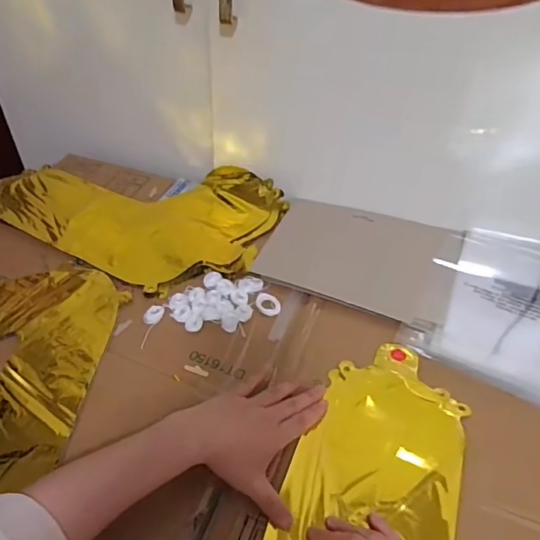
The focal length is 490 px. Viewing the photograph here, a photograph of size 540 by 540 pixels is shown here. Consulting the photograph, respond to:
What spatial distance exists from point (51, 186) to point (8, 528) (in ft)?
1.869

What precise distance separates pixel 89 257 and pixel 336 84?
37.9 cm

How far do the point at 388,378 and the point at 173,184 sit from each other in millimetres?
428

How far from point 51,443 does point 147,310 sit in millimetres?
186

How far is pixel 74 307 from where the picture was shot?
0.552 meters

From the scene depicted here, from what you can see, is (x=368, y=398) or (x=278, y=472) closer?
(x=278, y=472)

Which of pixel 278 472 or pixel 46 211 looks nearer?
pixel 278 472

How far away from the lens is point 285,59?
0.629 m

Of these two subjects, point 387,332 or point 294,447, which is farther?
point 387,332

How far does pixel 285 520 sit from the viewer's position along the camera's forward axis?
0.396 m

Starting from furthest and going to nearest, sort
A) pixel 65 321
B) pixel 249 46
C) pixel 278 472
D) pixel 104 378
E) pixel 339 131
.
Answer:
pixel 339 131 > pixel 249 46 > pixel 65 321 > pixel 104 378 > pixel 278 472

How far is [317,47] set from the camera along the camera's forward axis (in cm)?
62.7

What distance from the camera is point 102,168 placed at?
762mm

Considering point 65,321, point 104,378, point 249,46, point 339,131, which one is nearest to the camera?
point 104,378

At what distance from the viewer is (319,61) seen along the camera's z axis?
25.09 inches

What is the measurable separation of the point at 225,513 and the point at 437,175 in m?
0.508

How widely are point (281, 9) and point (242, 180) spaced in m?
0.220

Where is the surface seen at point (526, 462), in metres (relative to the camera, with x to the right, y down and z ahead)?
(0.278, 0.219, 0.580)

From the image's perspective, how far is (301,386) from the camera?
0.496 metres

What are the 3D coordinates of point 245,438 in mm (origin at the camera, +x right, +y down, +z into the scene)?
(-22, 149, 414)

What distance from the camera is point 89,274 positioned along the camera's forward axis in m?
0.589

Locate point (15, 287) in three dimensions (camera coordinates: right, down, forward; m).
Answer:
(-0.322, 0.022, 0.569)

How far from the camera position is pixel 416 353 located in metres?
0.539
